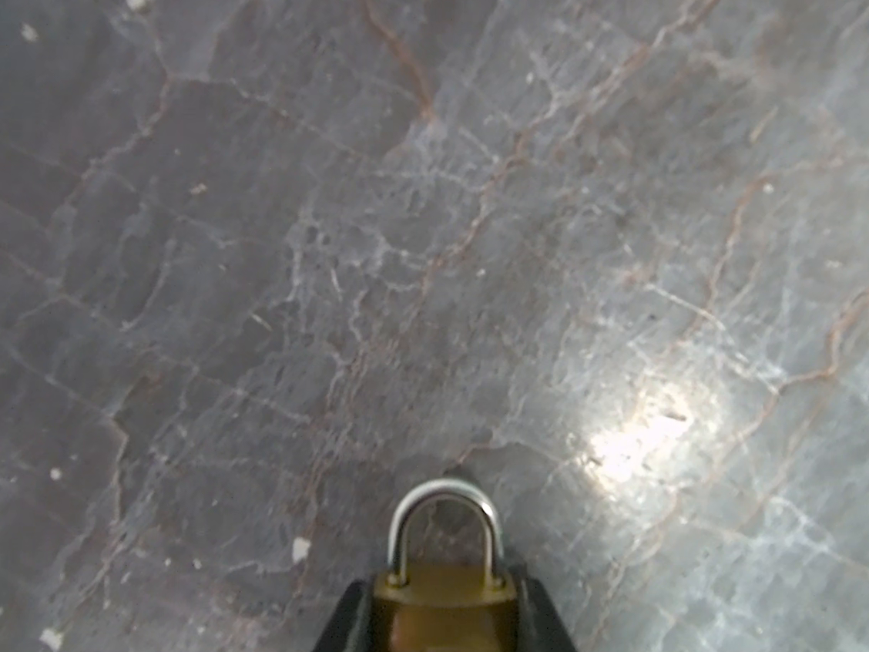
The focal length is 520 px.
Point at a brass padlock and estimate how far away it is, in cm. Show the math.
Pixel: (442, 606)
Edge pixels: (373, 608), (516, 608)
Size in pixels = 516 - 373 = 143 px
Physical size ≈ 2.4 cm
Distance = focal length · physical size / size in pixels = 520 · 2.4 / 143 = 8.7 cm
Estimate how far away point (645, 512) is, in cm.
9.4
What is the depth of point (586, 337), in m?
0.090
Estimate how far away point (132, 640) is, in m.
0.100
